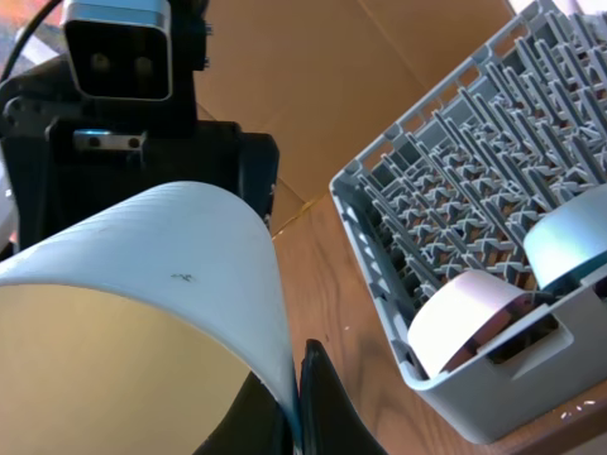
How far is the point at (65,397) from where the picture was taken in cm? 10.0 cm
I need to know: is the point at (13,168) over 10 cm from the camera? yes
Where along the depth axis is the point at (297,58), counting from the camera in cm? 85.4 cm
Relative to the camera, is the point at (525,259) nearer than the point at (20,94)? no
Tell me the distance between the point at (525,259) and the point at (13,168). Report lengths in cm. 49.1 cm
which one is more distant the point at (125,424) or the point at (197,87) the point at (197,87)
